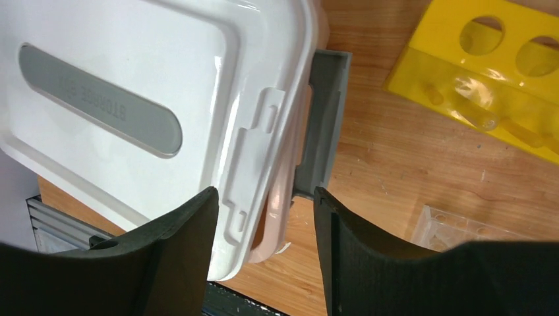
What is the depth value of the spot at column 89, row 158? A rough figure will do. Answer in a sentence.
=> The range from the camera to the spot at column 89, row 158 is 9 inches.
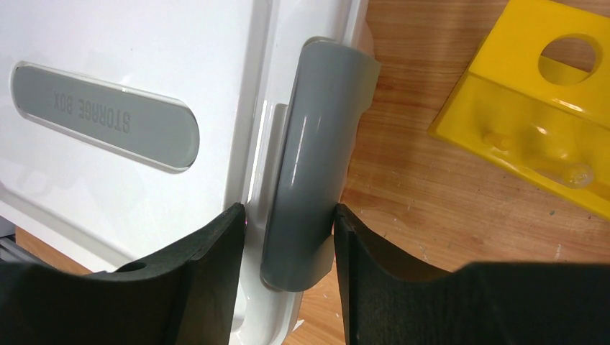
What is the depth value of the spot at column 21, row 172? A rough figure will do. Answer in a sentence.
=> The range from the camera to the spot at column 21, row 172 is 8 inches.
